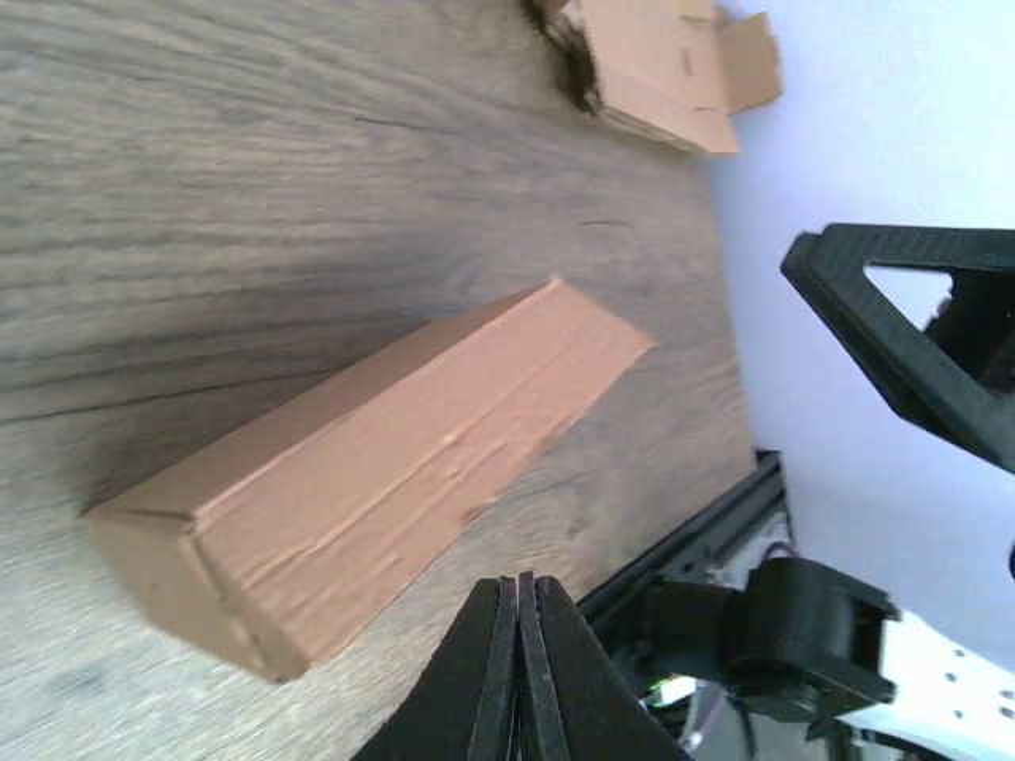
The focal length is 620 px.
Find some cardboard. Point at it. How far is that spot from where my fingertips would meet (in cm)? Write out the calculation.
Where the fingertips would meet: pixel (517, 612), depth ≈ 9.5 cm
Cardboard: pixel (273, 543), depth ≈ 15.7 cm
Forward = object depth − fingertip depth = 15.7 − 9.5 = 6.2 cm
Right of the fingertips ≈ -6.2 cm
Down from the fingertips ≈ 0.5 cm
Total distance = √(forward² + right² + down²) = √(6.2² + (-6.2)² + 0.5²) = 8.8 cm
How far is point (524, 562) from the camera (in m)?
0.372
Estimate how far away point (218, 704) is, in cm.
23.7
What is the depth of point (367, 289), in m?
0.309
